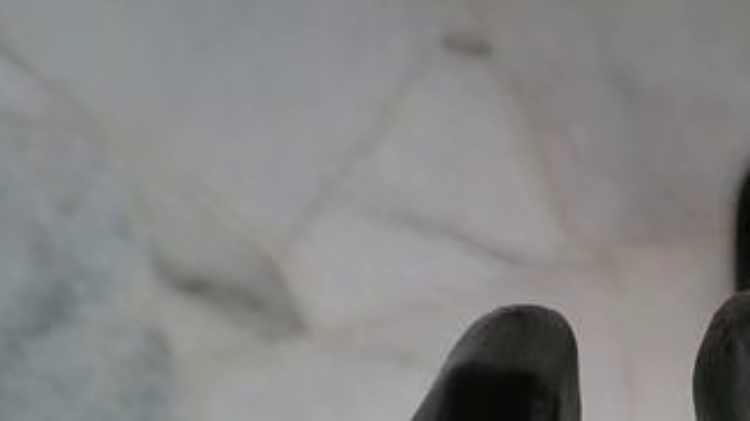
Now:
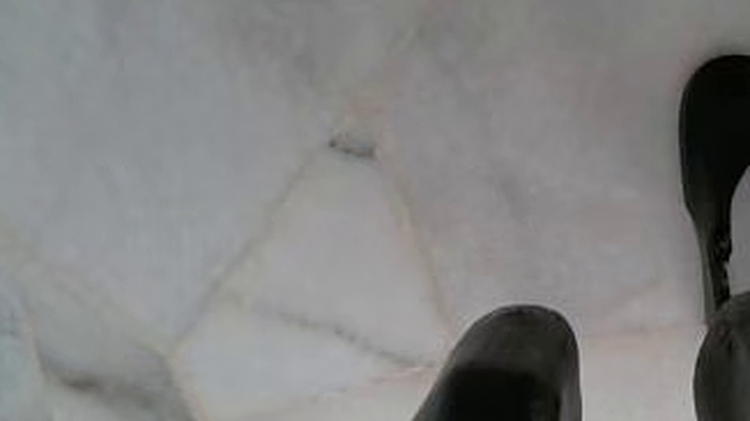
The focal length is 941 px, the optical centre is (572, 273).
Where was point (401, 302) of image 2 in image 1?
[513, 201]
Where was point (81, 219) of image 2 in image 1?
[195, 120]
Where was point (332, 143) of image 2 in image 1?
[446, 41]
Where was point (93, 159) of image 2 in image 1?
[208, 59]
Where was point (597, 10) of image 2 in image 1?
out of view
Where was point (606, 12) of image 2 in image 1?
out of view
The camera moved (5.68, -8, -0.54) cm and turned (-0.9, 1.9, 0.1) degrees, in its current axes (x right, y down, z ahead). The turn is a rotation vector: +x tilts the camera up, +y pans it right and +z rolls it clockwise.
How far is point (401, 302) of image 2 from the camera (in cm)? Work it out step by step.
Same point in image 1: (513, 201)
Lens distortion: small
With the camera's turn undone = (513, 201) rotated by (0.9, -1.9, -0.1) degrees = (481, 186)
Disparity in y = 186 - 302 = -116 px
Pixels from centre = 186 - 273 = -87 px
Depth = (focal length * move down - pixels from centre * move ahead) / disparity = (941 * (-8) - (-87) * (-0.54)) / (-116) = (-7528 - 46.98) / (-116) = -7574.98 / (-116) = 65.3 cm
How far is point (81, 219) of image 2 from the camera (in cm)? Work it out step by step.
Same point in image 1: (195, 120)
Lens distortion: small
With the camera's turn undone = (195, 120) rotated by (0.9, -1.9, -0.1) degrees = (157, 103)
Disparity in y = 103 - 219 = -116 px
Pixels from centre = 103 - 273 = -170 px
Depth = (focal length * move down - pixels from centre * move ahead) / disparity = (941 * (-8) - (-170) * (-0.54)) / (-116) = (-7528 - 91.8) / (-116) = -7619.8 / (-116) = 65.7 cm
